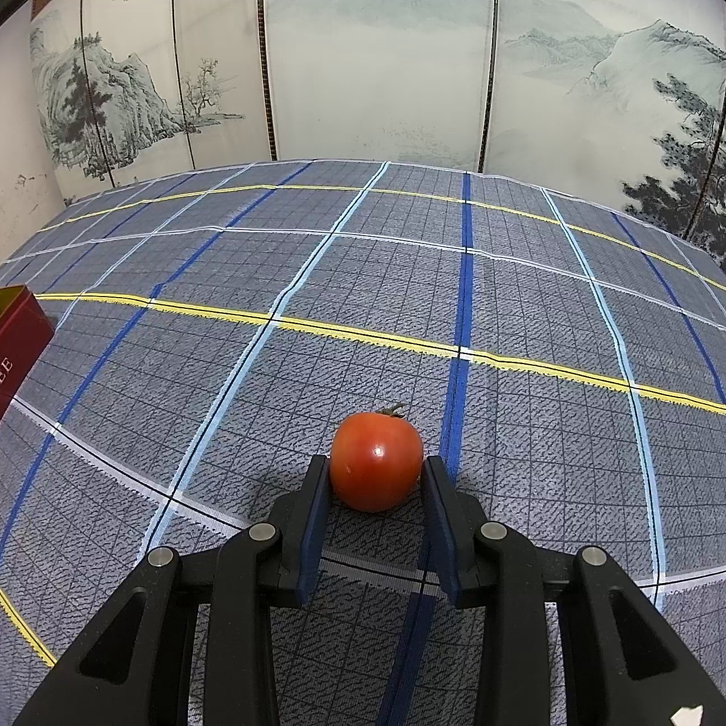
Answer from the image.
Edge to edge, the red tomato spans 3.0 cm.
When the checked table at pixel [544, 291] and the red tomato are compared by camera distance, the farther is the checked table.
